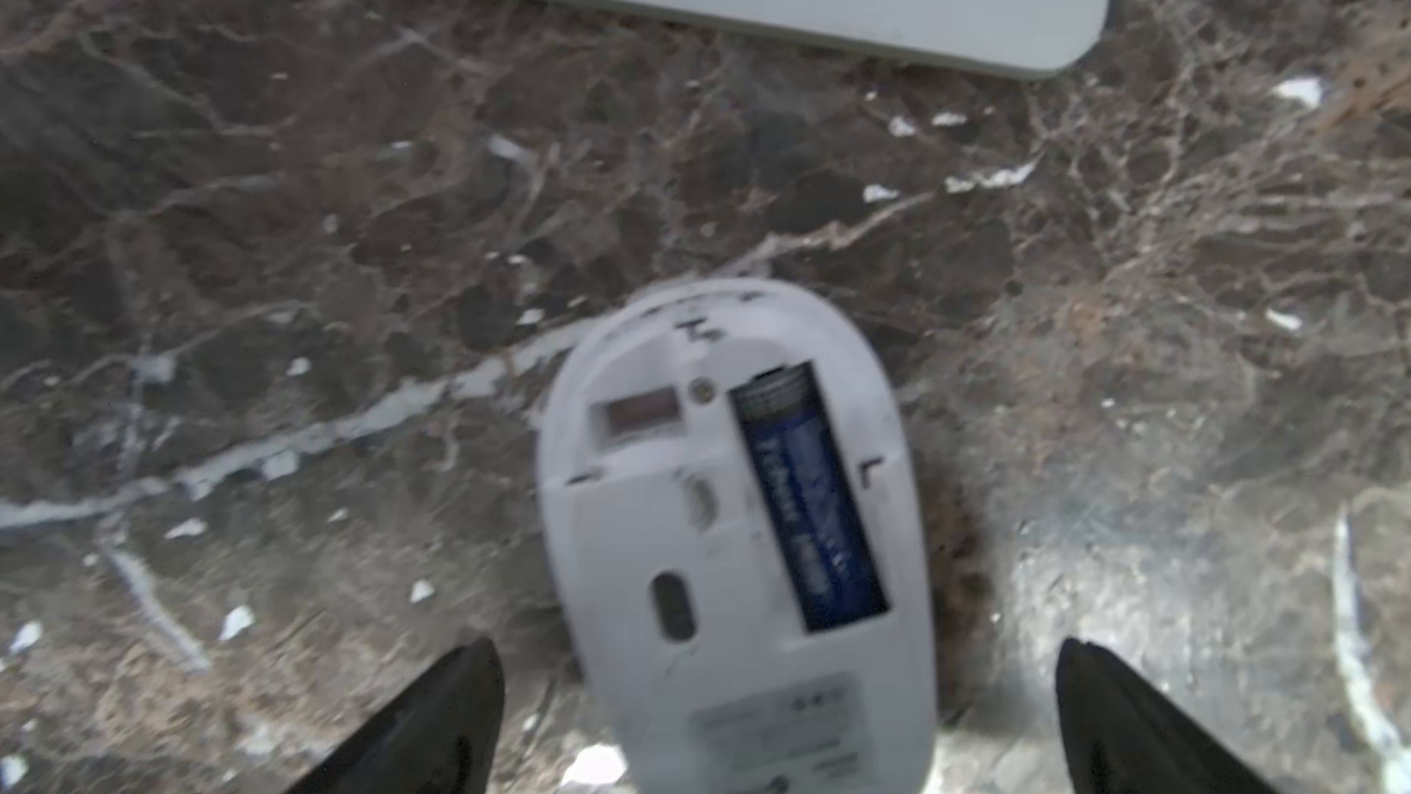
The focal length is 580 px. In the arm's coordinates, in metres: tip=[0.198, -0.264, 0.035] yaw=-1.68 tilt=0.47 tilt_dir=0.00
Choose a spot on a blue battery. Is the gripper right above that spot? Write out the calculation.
Blue battery: at (775, 403)
Going straight down, the gripper lands at: (775, 671)
Gap right in the image ≈ 0.000 m
Gap up in the image ≈ 0.041 m
Image right, in the arm's axes = (cos(yaw), sin(yaw)) = (cos(-1.68), sin(-1.68)) = (-0.109, -0.994)
Image up, in the arm's axes = (-sin(yaw), cos(yaw)) = (0.994, -0.109)
Move = gap right · image right + gap up · image up = 0.000 · (-0.109, -0.994) + 0.041 · (0.994, -0.109) = (0.041, -0.004) m
Target = tip + move = (0.198, -0.264) + (0.041, -0.004) = (0.239, -0.268) m
Length of the move = √(0.041² + (-0.004)²) = 0.041 m
Lined up (within 0.02 m)? 0.041 ≥ 0.02, so no
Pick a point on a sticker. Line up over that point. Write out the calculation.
Sticker: at (786, 743)
Going straight down, the gripper lands at: (775, 671)
Gap right in the image ≈ 0.001 m
Gap up in the image ≈ -0.010 m
Image right, in the arm's axes = (cos(yaw), sin(yaw)) = (cos(-1.68), sin(-1.68)) = (-0.109, -0.994)
Image up, in the arm's axes = (-sin(yaw), cos(yaw)) = (0.994, -0.109)
Move = gap right · image right + gap up · image up = 0.001 · (-0.109, -0.994) + (-0.010) · (0.994, -0.109) = (-0.010, 0.000) m
Target = tip + move = (0.198, -0.264) + (-0.010, 0.000) = (0.188, -0.264) m
Length of the move = √((-0.010)² + 0.000²) = 0.010 m
Lined up before the move (within 0.02 m)? 0.010 < 0.02, so yes
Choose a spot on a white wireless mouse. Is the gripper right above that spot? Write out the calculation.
White wireless mouse: at (723, 453)
Going straight down, the gripper lands at: (775, 671)
Gap right in the image ≈ -0.008 m
Gap up in the image ≈ 0.034 m
Image right, in the arm's axes = (cos(yaw), sin(yaw)) = (cos(-1.68), sin(-1.68)) = (-0.109, -0.994)
Image up, in the arm's axes = (-sin(yaw), cos(yaw)) = (0.994, -0.109)
Move = gap right · image right + gap up · image up = -0.008 · (-0.109, -0.994) + 0.034 · (0.994, -0.109) = (0.035, 0.004) m
Target = tip + move = (0.198, -0.264) + (0.035, 0.004) = (0.233, -0.260) m
Length of the move = √(0.035² + 0.004²) = 0.035 m
Lined up (within 0.02 m)? 0.035 ≥ 0.02, so no
